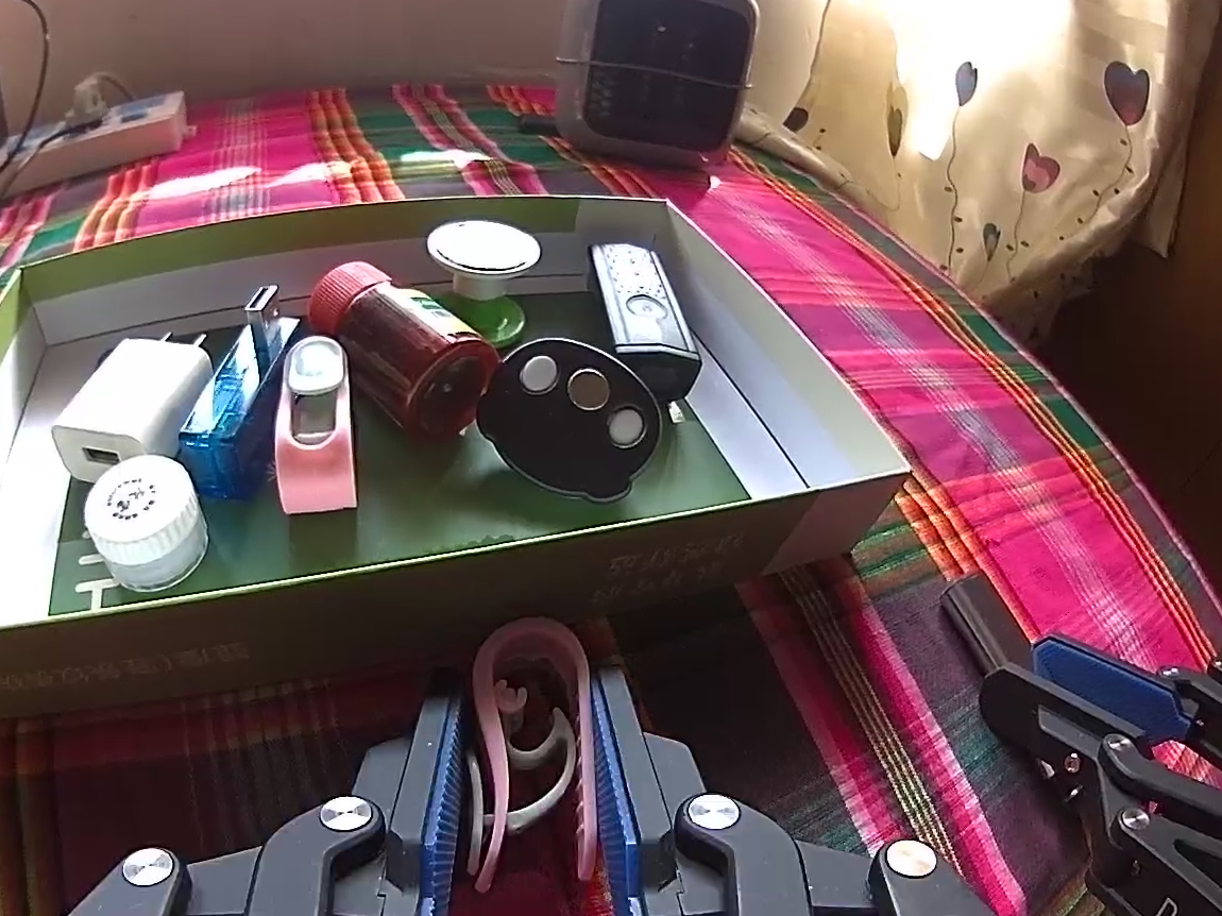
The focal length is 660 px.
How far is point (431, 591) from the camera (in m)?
0.116
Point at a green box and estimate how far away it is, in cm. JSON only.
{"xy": [773, 470], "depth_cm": 18.8}
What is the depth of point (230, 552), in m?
0.145
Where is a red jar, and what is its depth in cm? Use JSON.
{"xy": [418, 359], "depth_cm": 15.5}
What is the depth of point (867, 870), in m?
0.066
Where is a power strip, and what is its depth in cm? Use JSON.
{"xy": [140, 129], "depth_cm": 29.8}
